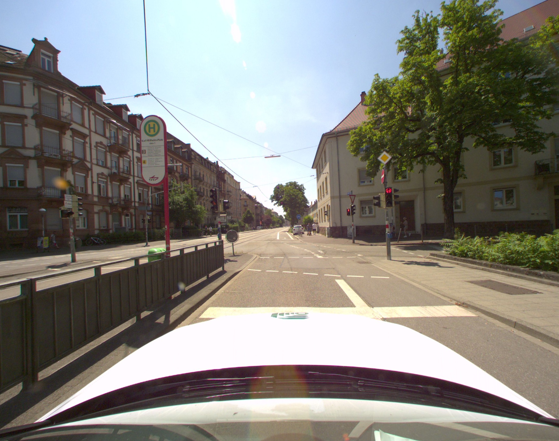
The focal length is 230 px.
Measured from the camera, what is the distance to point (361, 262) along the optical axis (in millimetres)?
9378

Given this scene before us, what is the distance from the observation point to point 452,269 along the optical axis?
688cm

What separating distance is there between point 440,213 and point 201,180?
48436 millimetres

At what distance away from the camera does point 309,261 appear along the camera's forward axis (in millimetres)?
9586

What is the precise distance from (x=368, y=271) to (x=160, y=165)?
6.53 metres

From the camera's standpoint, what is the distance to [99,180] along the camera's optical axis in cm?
2755

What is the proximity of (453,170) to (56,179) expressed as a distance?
34119mm

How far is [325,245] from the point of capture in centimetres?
1690

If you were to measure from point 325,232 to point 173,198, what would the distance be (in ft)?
78.1

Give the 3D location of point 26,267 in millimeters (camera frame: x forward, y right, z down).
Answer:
(10728, -11388, 2122)

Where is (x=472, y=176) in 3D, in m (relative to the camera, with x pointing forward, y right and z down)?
(17.50, 15.00, -3.39)

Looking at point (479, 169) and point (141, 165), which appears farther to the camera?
point (479, 169)

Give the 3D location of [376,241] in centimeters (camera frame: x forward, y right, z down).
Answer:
(1799, 775, 163)

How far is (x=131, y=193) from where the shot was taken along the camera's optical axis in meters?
32.7

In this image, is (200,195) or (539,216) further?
(200,195)

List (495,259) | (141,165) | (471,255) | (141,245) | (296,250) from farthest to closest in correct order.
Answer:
(141,245) → (296,250) → (471,255) → (495,259) → (141,165)

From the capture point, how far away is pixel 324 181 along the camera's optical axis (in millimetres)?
27006

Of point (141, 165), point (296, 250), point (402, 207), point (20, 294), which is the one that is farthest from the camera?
point (402, 207)

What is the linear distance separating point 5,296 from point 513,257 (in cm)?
1323

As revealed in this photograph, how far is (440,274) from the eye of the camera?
6.39 metres

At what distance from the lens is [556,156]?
14.9 meters

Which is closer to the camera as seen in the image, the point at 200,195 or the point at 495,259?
the point at 495,259

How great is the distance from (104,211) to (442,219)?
35.6m
